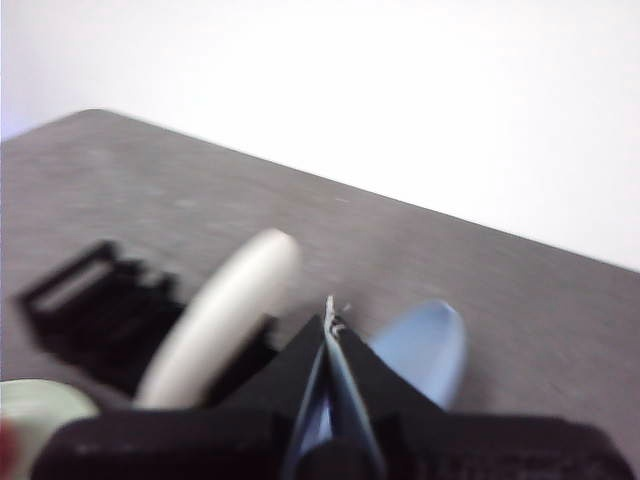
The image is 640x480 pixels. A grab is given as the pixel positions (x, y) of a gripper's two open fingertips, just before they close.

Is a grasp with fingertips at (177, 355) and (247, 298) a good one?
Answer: No

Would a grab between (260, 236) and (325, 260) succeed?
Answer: No

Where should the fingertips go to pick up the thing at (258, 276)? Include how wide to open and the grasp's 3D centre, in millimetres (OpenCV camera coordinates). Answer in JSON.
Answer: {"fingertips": [[220, 271], [289, 301]], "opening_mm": 67, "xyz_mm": [-60, 39, 366]}

